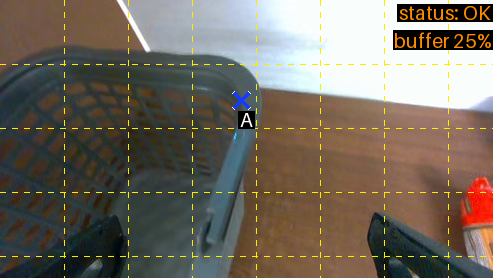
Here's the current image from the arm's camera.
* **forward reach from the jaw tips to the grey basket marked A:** 14 centimetres
